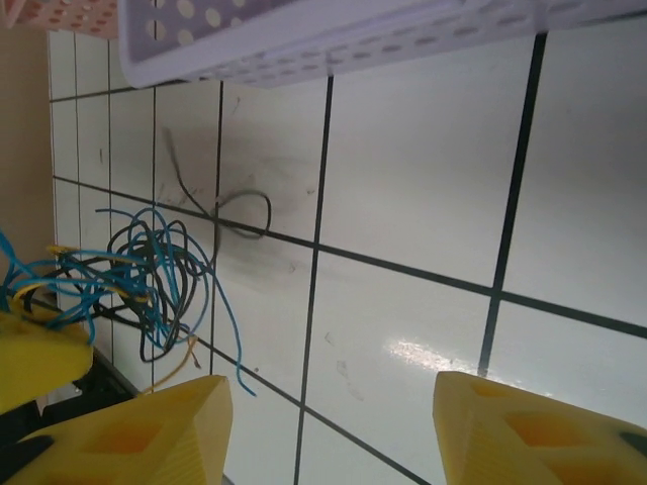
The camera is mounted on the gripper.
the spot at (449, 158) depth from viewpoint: 16.8 centimetres
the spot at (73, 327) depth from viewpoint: 19.2 centimetres
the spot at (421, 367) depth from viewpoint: 18.6 centimetres
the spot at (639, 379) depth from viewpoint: 13.1 centimetres
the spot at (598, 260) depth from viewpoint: 13.5 centimetres
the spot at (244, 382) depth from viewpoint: 28.2 centimetres
